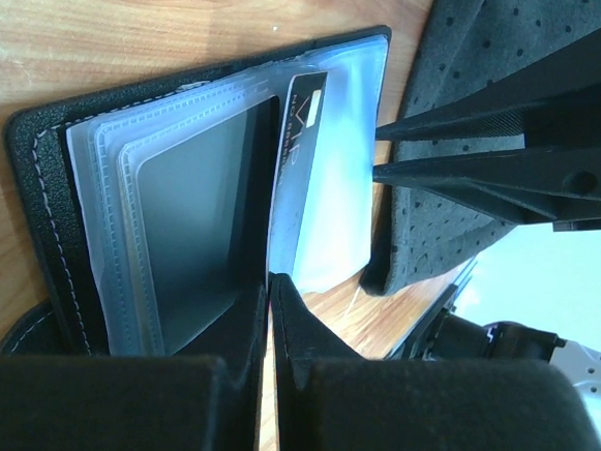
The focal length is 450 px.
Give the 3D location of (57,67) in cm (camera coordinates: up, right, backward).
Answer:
(2.9, -4.5, -7.9)

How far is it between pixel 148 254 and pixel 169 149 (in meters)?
0.03

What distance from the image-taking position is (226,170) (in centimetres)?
12.5

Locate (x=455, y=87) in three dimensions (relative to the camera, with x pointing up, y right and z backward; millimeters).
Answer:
(83, 93, -273)

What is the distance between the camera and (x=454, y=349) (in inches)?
21.25

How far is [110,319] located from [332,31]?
11.7 cm

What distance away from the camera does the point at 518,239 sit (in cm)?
80.9

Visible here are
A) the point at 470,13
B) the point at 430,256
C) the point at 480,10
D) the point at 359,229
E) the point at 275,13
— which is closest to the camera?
the point at 275,13

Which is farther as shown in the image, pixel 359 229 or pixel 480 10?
pixel 480 10

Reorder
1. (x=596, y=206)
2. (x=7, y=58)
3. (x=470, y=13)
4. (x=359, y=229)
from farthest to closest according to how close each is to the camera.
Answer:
(x=470, y=13) > (x=359, y=229) > (x=596, y=206) > (x=7, y=58)

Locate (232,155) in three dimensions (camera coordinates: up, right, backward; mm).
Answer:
(20, -19, -125)

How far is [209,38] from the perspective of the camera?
0.11 meters

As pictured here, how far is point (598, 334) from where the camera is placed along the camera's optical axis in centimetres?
77.5

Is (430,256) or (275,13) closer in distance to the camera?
(275,13)

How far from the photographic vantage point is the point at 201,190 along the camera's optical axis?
0.12 meters

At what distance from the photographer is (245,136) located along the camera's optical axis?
12.7 centimetres

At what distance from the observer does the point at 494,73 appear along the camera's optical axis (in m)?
0.27

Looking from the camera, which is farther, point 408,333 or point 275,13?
point 408,333

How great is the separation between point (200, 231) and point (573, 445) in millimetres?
104

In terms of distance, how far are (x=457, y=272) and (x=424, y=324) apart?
172 mm

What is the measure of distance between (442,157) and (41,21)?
5.99 inches

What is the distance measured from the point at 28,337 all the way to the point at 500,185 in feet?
0.53

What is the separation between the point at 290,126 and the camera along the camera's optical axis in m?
0.14
